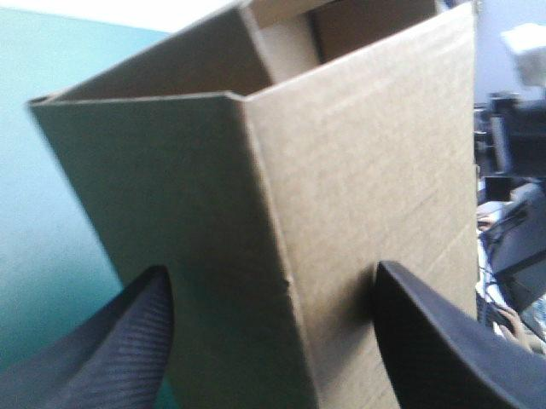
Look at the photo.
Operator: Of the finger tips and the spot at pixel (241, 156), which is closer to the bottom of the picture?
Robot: The finger tips.
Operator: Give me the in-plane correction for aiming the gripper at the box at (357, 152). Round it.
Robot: Right 2 centimetres and up 4 centimetres.
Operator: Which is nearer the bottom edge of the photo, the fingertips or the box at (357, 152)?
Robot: The fingertips.
